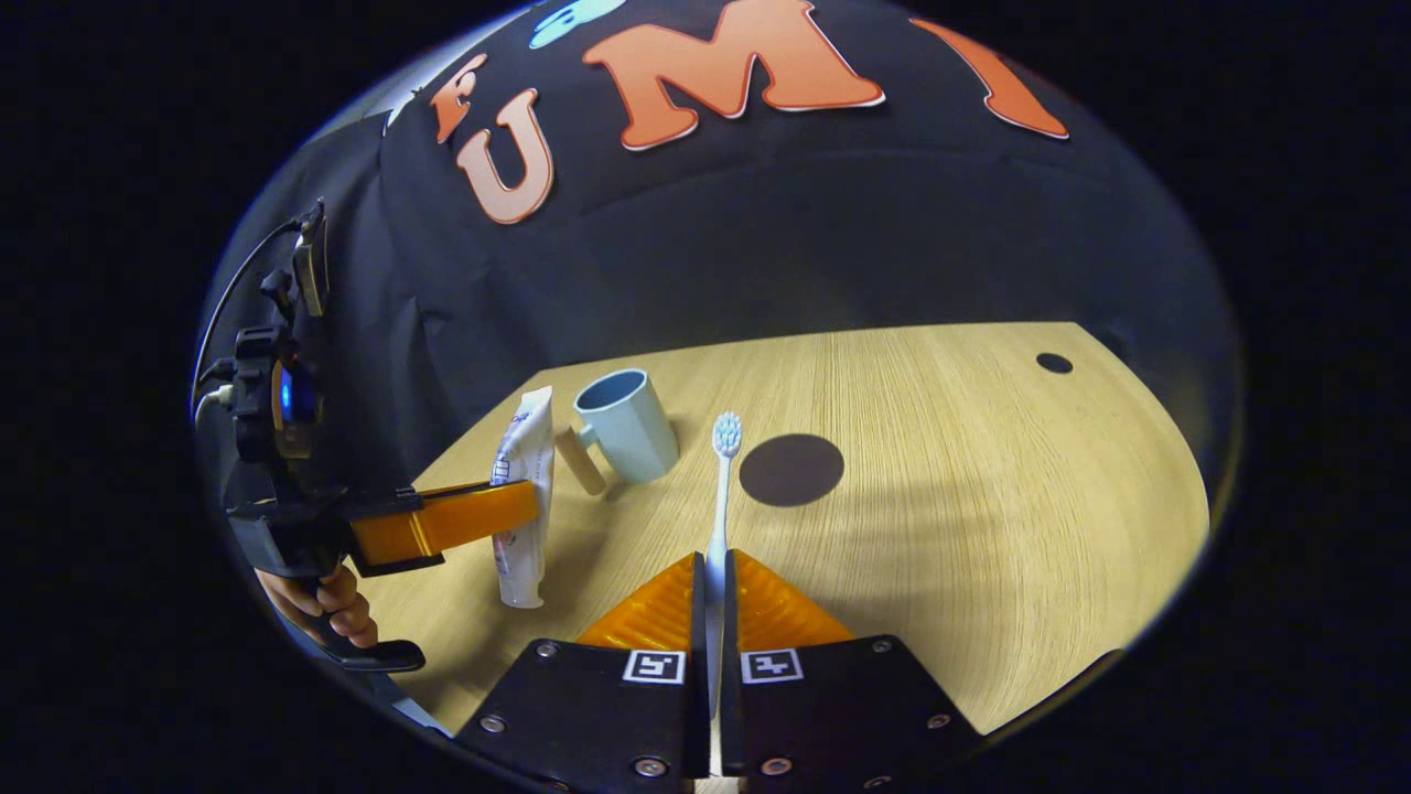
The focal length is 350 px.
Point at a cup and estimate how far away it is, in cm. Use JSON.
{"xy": [625, 426], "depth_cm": 29.8}
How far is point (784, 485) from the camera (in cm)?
28.9
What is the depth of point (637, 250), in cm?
50.2
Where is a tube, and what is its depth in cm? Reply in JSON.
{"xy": [524, 568], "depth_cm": 19.1}
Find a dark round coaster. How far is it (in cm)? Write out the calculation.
Pixel: (793, 469)
Edge pixels: (741, 483), (842, 458)
Apparent size = sqrt((842 - 741)^2 + (483 - 458)^2) = 104 px
True size: about 9.5 cm
Depth = focal length * true size / apparent size = 350 * 9.5 / 104 = 32.0 cm
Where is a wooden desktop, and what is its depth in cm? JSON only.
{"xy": [993, 463], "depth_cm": 22.6}
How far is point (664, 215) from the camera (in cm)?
44.2
